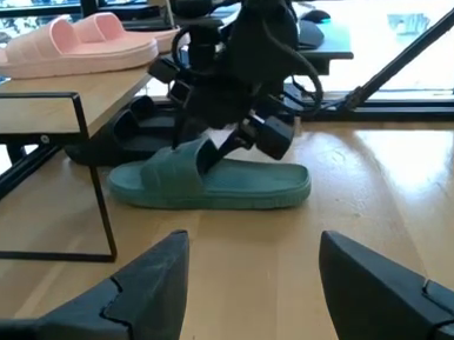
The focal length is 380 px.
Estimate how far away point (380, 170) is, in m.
0.54
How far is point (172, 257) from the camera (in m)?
0.09
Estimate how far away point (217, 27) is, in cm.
98.5
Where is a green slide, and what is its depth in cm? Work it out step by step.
Position in the image: (164, 181)
Opposite edges: (111, 173), (307, 173)
Size in pixels = 307 - 111 = 196 px
Actual size ≈ 26.0 cm
Distance = focal length * actual size / size in pixels = 380 * 26.0 / 196 = 50.4 cm
